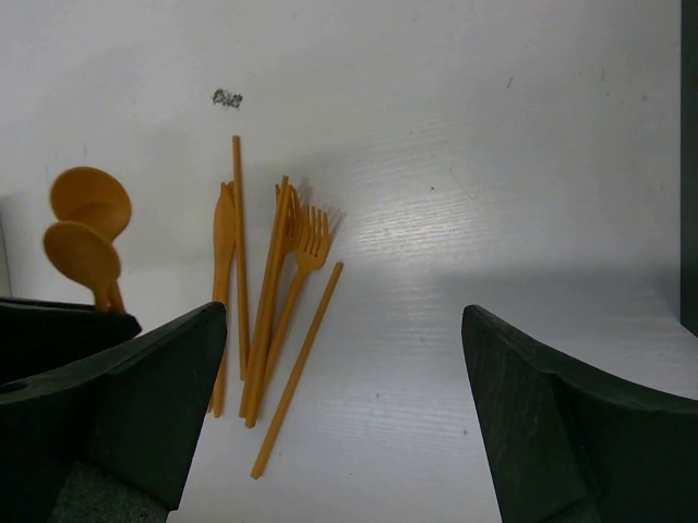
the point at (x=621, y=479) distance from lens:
6.1 centimeters
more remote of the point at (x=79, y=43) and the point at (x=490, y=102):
the point at (x=79, y=43)
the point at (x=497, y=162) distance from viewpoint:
24.5 centimeters
